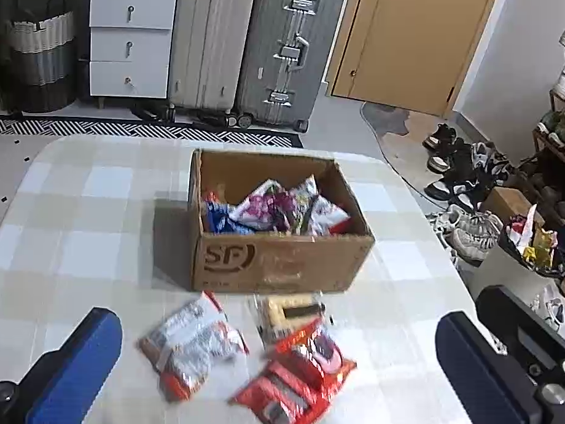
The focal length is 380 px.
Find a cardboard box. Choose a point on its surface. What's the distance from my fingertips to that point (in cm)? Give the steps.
Where the fingertips would meet: pixel (277, 304), depth ≈ 13.1 cm
Cardboard box: pixel (228, 262), depth ≈ 45.8 cm
Ahead = object depth - fingertip depth = 45.8 - 13.1 = 32.7 cm
Right of the fingertips ≈ -6.1 cm
Down from the fingertips ≈ 3.4 cm
Total distance = √(ahead² + right² + down²) = √(32.7² + (-6.1)² + 3.4²) = 33.4 cm
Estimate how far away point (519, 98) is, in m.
2.22
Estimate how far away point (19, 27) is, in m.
1.29
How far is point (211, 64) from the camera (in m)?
1.61
